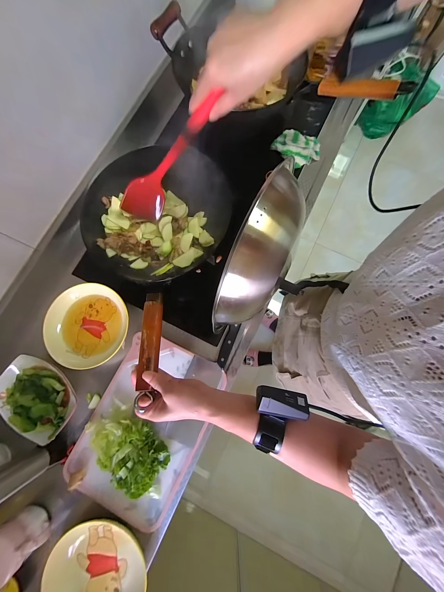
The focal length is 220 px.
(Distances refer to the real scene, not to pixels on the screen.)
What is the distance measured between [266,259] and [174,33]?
0.810 m

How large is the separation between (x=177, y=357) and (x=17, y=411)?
1.173 ft

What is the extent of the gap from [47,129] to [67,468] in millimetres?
766

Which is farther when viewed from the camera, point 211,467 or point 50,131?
point 211,467

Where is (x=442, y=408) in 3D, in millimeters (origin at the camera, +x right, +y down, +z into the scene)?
(174, 89, 171)

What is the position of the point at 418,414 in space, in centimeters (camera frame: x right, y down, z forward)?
(17.0, 10.2, 18.7)

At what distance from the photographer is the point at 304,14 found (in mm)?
217

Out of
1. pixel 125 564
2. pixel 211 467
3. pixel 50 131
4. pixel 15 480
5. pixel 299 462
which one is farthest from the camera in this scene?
pixel 211 467

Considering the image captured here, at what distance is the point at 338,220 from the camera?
1.366m

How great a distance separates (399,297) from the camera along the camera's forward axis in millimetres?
234

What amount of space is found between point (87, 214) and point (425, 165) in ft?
6.383

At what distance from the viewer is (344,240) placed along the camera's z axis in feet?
4.385

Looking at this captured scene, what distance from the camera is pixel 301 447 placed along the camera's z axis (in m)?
0.288

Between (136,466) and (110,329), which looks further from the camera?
(110,329)

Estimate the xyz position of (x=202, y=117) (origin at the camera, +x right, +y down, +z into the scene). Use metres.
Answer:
(-0.028, -0.258, 0.313)

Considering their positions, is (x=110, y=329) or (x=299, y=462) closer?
(x=299, y=462)

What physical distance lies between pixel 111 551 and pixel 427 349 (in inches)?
27.24

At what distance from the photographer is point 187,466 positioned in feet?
1.615

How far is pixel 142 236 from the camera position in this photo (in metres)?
0.515

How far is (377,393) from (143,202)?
1.661 ft

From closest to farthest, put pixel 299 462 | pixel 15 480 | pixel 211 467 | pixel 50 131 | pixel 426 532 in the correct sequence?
pixel 426 532
pixel 299 462
pixel 15 480
pixel 50 131
pixel 211 467

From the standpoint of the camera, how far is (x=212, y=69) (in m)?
0.249

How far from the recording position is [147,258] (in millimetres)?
500
